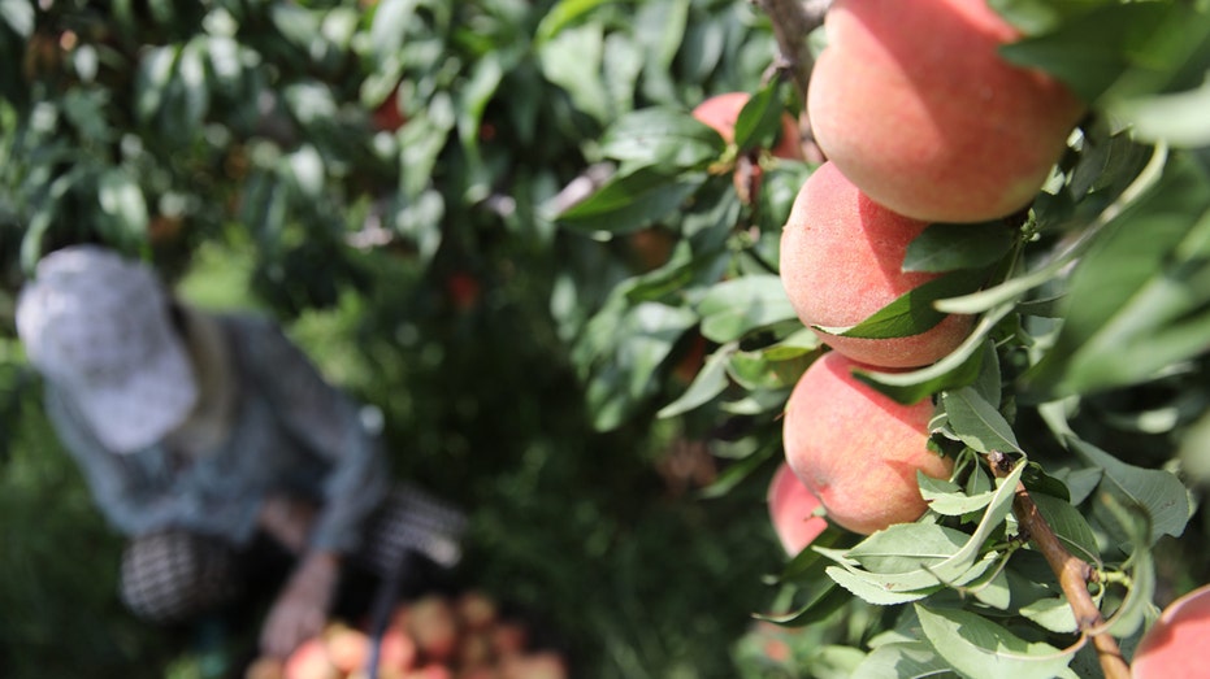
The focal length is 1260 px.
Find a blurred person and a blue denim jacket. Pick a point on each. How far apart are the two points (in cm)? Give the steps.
Blurred person: at (204, 444), depth: about 205.8 cm
Blue denim jacket: at (250, 457), depth: about 209.6 cm
Gap across the image: about 6.8 cm
Depth gap = 209.6 - 205.8 = 3.8 cm
Straight-line distance = sqrt(gap across the image^2 + depth gap^2) = sqrt(6.8^2 + 3.8^2) = 7.8 cm
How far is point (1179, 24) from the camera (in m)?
0.873
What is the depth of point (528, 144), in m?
1.541
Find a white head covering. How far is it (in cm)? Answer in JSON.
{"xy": [108, 344], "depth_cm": 178.4}
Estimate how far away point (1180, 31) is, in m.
0.873
